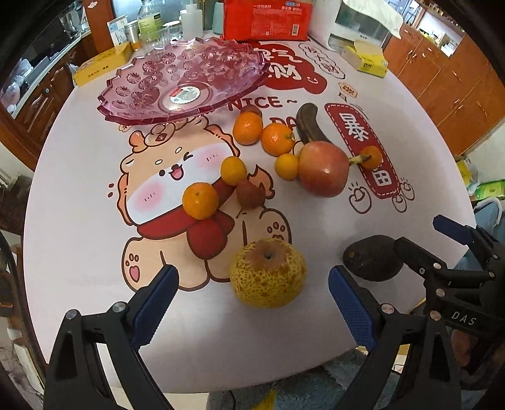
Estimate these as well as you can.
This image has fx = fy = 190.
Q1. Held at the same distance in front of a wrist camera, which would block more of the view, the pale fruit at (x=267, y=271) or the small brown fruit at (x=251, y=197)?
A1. The pale fruit.

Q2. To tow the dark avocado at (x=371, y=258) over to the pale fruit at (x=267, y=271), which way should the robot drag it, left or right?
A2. Left.

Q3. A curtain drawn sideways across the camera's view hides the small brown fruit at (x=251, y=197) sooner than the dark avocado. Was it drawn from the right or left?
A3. Left.

